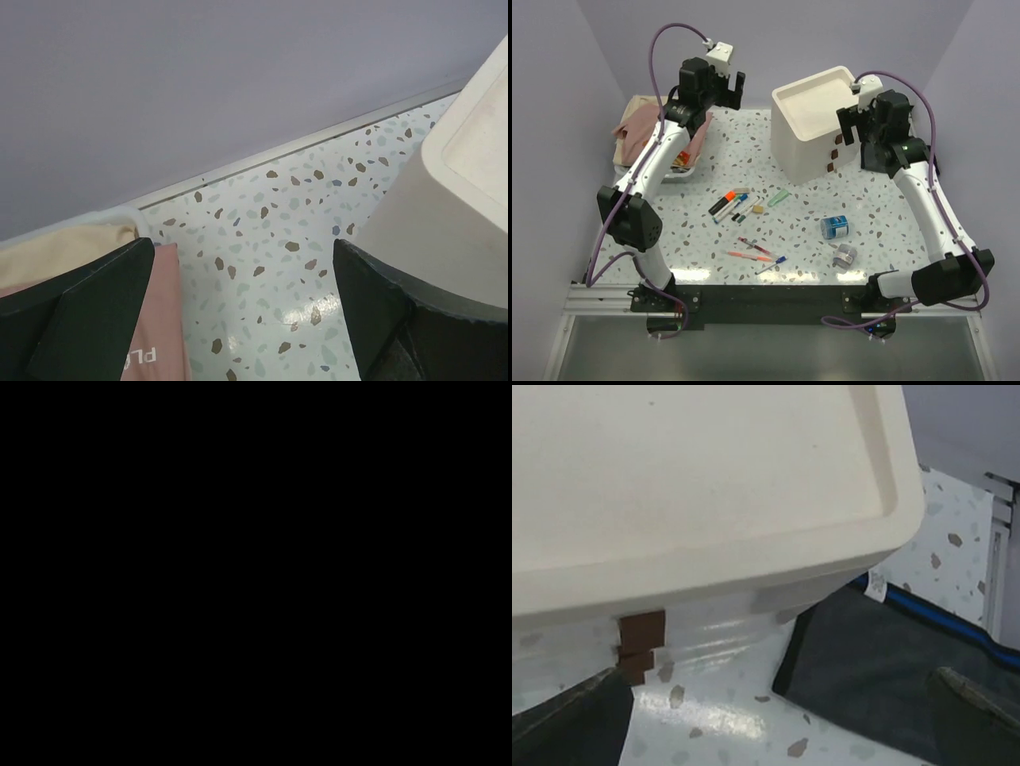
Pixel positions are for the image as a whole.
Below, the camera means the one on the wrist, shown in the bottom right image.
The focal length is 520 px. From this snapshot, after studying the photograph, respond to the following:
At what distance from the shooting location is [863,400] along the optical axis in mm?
255

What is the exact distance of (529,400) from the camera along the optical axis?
8.51 inches

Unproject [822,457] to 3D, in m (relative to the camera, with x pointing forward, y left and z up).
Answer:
(0.249, -0.027, 0.056)

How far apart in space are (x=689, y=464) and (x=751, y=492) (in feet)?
0.098

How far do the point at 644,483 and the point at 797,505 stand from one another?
0.224ft

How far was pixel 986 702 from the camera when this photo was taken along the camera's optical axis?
0.347 ft

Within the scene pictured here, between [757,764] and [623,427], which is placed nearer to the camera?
[623,427]

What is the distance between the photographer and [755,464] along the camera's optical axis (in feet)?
0.782

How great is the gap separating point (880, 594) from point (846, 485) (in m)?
0.269

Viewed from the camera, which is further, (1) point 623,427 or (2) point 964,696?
(1) point 623,427

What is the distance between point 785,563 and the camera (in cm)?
21.9

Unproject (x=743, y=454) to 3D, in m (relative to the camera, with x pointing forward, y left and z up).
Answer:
(0.238, 0.010, 0.054)

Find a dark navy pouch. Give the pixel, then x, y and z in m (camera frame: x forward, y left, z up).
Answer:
(901, 669), at (0.488, -0.131, -0.092)

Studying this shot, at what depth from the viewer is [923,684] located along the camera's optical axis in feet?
1.607

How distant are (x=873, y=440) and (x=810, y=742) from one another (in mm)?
293

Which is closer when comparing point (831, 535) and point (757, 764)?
point (831, 535)

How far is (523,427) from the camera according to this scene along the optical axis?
0.697 ft

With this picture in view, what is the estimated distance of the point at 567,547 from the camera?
0.671ft
